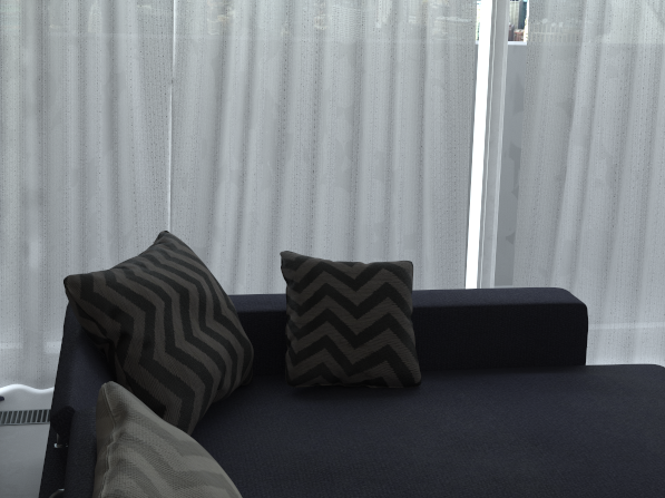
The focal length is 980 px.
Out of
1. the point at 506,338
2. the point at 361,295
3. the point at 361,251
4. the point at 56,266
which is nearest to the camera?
the point at 361,295

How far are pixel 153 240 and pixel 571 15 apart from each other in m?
1.73

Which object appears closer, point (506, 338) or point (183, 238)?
point (506, 338)

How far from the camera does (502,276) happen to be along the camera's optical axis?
4.04m

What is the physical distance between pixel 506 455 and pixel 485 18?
177 centimetres

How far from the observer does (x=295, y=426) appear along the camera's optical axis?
8.69ft

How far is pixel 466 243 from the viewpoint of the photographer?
12.8 feet

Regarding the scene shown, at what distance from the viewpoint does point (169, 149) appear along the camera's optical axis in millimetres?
3453

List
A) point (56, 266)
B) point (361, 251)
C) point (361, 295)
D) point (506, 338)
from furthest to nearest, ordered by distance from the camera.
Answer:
1. point (361, 251)
2. point (56, 266)
3. point (506, 338)
4. point (361, 295)

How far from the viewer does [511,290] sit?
3.28 metres

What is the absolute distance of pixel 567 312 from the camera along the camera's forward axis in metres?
3.21

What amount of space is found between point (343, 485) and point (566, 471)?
55 cm

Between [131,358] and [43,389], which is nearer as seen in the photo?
[131,358]

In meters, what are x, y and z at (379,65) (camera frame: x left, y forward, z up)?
(-0.17, 3.56, 0.67)

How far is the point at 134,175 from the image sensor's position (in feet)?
11.4

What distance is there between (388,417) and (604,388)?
73 cm

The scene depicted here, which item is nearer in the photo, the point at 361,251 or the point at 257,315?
the point at 257,315

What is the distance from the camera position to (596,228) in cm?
384

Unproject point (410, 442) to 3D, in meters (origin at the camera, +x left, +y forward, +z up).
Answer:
(-0.19, 2.57, -0.48)

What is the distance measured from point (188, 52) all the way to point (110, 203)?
1.95 feet

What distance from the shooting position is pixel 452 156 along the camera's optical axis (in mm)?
3682

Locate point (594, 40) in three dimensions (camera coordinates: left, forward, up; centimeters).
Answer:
(-97, 363, 77)

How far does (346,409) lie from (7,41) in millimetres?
1672
